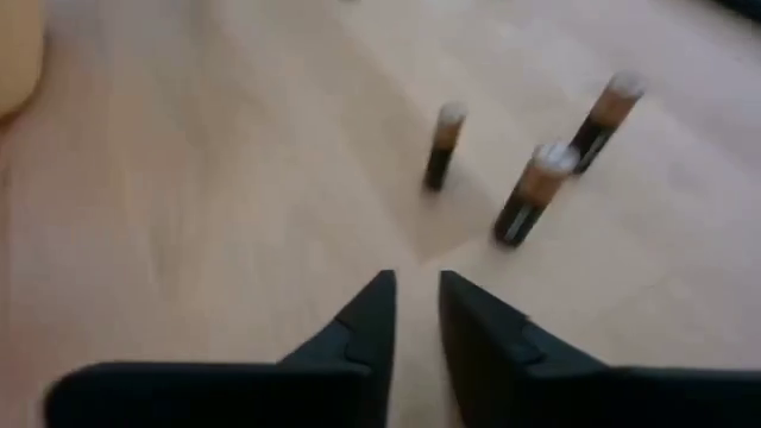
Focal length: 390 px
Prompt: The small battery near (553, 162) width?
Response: about 1.3 centimeters

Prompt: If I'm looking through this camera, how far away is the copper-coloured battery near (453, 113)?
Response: about 14.2 centimeters

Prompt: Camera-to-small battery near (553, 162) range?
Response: about 12.3 centimeters

